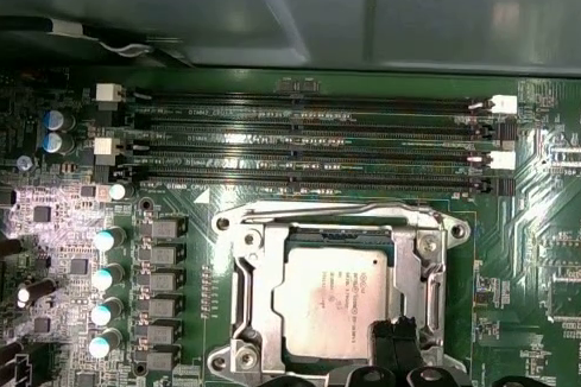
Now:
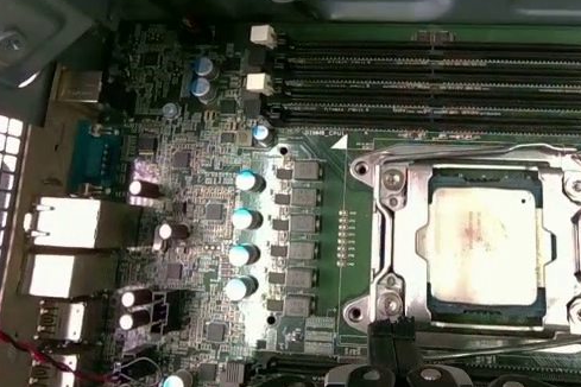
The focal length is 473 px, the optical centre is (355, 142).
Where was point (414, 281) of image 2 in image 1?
[270, 336]
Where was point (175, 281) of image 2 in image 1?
[43, 335]
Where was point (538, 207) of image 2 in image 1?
[390, 266]
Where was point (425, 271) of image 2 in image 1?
[281, 326]
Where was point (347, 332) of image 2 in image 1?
[212, 379]
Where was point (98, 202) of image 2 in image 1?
out of view
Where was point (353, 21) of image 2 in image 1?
[215, 66]
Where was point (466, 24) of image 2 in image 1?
[331, 71]
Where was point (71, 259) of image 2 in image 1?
out of view
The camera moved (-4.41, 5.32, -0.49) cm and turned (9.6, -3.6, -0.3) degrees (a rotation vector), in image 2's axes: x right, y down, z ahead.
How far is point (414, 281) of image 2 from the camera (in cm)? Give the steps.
Match in image 1: (270, 336)
Lens distortion: small
Corrected for the turn = (270, 336) rotated by (-9.6, 3.6, 0.3) degrees = (293, 433)
Disparity in y = 433 - 281 = 152 px
Pixels from centre = 433 - 142 = 291 px
Depth = (focal length · move down - pixels from centre · move ahead) / disparity = (473 · 5.32 - 291 · (-0.49)) / 152 = (2516.36 - (-142.59)) / 152 = 2658.95 / 152 = 17.5 cm
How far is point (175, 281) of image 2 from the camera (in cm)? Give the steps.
Match in image 1: (43, 335)
Lens distortion: too large to triangulate
Depth by eye ≈ 18.6 cm
